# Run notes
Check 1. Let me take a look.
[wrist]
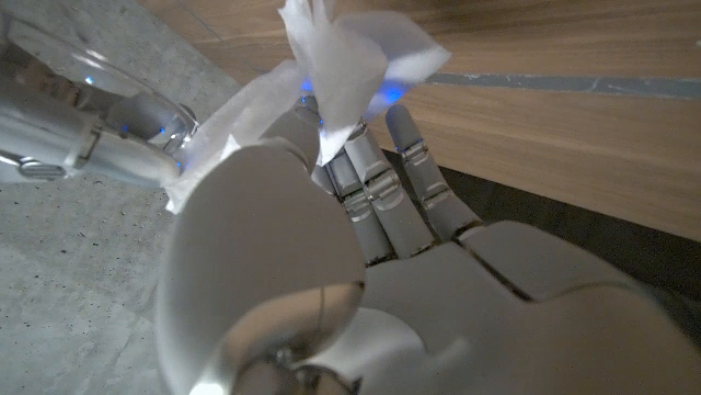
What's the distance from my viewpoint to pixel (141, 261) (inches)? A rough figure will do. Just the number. 29
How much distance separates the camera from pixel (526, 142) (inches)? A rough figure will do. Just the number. 12
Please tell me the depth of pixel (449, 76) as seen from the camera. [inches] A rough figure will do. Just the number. 10
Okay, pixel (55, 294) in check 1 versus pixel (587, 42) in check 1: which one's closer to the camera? pixel (587, 42) in check 1
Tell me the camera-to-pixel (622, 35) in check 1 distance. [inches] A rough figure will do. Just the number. 6
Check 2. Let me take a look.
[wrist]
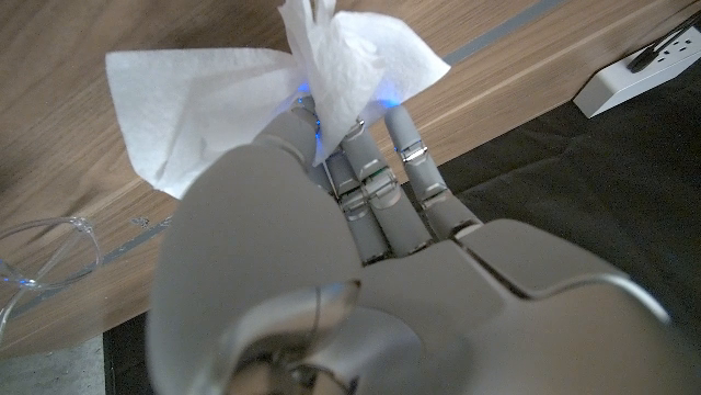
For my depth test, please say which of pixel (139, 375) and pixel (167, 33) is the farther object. pixel (139, 375)
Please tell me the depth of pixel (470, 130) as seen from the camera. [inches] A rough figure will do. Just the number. 16
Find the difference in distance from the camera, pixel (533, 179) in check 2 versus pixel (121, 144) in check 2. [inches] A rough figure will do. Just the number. 9
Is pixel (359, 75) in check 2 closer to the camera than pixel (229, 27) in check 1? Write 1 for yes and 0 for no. 1
